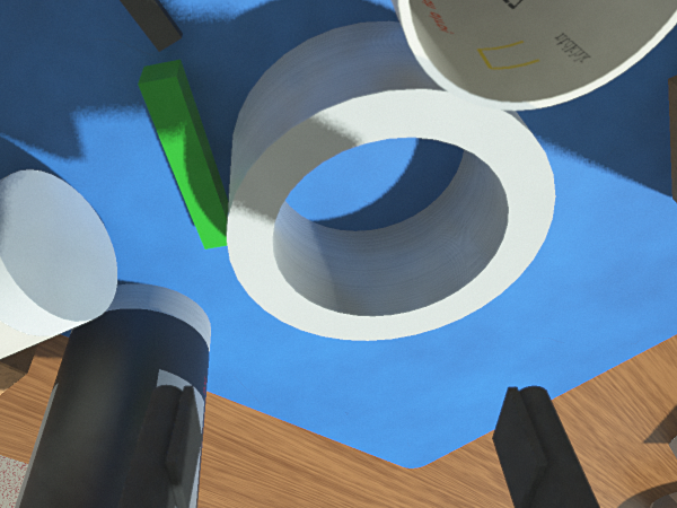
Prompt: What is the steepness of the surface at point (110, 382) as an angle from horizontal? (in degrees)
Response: 90

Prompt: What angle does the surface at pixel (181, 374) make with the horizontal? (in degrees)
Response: 90

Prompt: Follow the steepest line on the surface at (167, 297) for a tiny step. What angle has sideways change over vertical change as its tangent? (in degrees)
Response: 0

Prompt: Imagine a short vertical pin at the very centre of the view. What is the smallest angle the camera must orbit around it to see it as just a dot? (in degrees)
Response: 44

